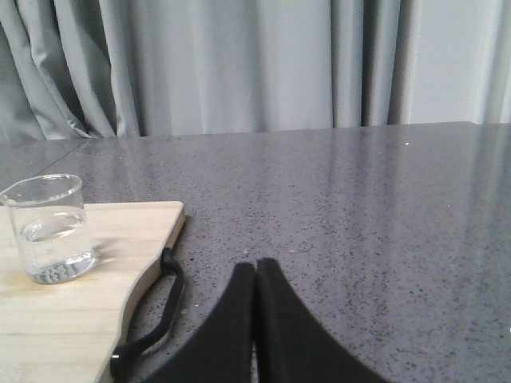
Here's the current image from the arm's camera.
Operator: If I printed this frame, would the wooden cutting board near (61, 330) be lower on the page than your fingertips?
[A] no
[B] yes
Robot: B
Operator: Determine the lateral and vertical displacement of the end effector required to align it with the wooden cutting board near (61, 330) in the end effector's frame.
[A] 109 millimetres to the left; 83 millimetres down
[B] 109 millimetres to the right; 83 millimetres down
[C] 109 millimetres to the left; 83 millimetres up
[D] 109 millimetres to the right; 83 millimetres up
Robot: A
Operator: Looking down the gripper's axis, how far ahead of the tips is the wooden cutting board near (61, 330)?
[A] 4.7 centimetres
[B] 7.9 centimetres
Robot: B
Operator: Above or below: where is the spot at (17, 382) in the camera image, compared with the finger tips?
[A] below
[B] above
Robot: A
